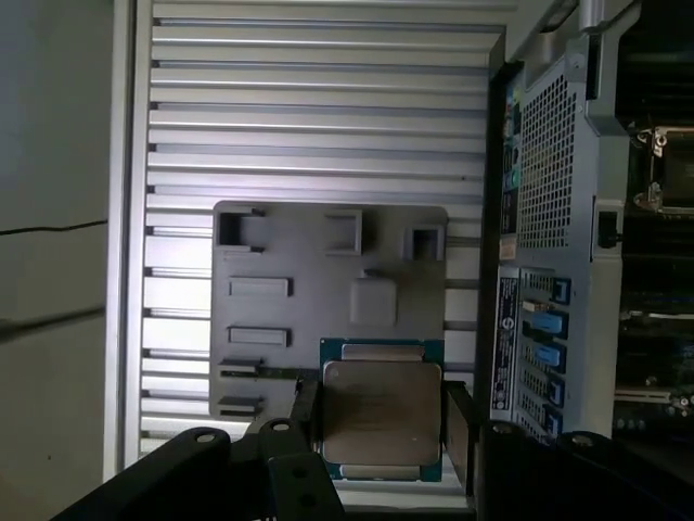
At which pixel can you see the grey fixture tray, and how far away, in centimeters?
(326, 250), 39.6 centimeters

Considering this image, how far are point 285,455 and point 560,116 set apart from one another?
0.270 metres

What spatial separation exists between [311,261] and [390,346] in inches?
9.67

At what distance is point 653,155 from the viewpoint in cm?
36.9

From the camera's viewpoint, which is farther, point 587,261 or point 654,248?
point 654,248

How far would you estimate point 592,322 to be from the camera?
0.749ft

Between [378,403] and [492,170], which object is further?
[492,170]

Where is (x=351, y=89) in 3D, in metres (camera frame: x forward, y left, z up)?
(0.400, -0.004, 0.165)

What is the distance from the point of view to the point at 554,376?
0.863 feet

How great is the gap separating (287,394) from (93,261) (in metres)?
1.126

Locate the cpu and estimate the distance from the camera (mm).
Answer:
(382,410), 155 mm

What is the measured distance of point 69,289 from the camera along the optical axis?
127.5cm

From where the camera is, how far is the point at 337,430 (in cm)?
15.6

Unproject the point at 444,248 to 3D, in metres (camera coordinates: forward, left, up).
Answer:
(0.359, -0.080, 0.015)

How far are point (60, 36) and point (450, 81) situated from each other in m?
1.378

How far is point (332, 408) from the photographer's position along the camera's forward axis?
0.513 ft

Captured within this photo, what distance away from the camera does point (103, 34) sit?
125.1 cm

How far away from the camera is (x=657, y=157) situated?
0.370m

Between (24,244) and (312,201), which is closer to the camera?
(312,201)
